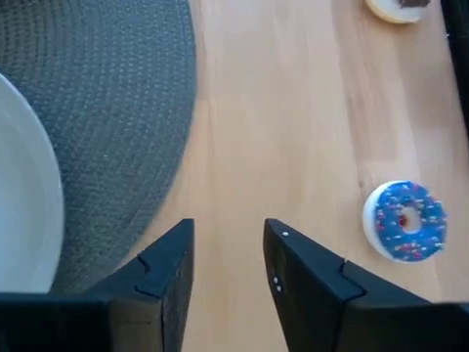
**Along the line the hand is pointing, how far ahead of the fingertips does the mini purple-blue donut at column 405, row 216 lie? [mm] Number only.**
76

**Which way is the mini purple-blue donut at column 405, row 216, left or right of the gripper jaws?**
right

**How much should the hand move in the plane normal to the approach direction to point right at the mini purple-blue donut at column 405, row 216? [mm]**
118 right, then 31 down

